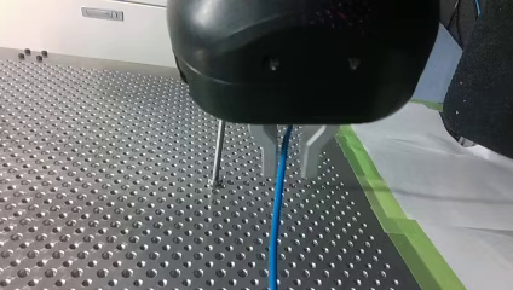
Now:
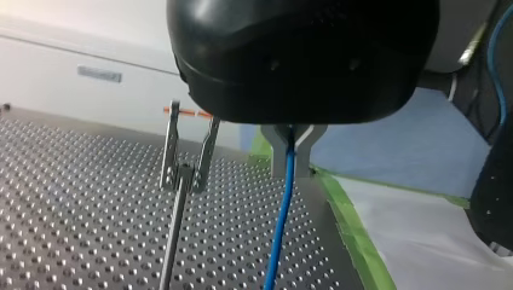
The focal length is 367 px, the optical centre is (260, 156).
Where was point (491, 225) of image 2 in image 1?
[460, 122]
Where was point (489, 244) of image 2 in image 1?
[458, 139]
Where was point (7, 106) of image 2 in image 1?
[45, 53]
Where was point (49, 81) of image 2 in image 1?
[55, 25]
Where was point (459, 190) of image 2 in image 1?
[435, 96]
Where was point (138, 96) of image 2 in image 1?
[141, 32]
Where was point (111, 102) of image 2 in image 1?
[117, 40]
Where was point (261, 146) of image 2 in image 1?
hidden
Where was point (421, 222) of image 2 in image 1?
[401, 125]
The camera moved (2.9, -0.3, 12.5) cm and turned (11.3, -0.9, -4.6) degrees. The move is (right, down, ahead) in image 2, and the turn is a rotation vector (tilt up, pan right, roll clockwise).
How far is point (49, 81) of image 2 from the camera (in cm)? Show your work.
Match in image 1: (55, 25)
Lens distortion: small
Corrected for the turn = (55, 25) rotated by (-11.3, 0.9, 4.6) degrees = (81, 88)
Disparity in x = 81 - 49 = 32 px
Pixels from centre = 81 - 260 = -179 px
Depth = (focal length × move right - pixels from centre × move ahead) / disparity = (367 × 2.9 - (-179) × 12.5) / 32 = (1064.3 - (-2237.5)) / 32 = 3301.8 / 32 = 103.2 cm
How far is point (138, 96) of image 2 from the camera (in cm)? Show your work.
Match in image 1: (141, 32)
Lens distortion: small
Corrected for the turn = (141, 32) rotated by (-11.3, 0.9, 4.6) degrees = (160, 101)
Disparity in x = 160 - 138 = 22 px
Pixels from centre = 160 - 260 = -100 px
Depth = (focal length × move right - pixels from centre × move ahead) / disparity = (367 × 2.9 - (-100) × 12.5) / 22 = (1064.3 - (-1250)) / 22 = 2314.3 / 22 = 105.2 cm
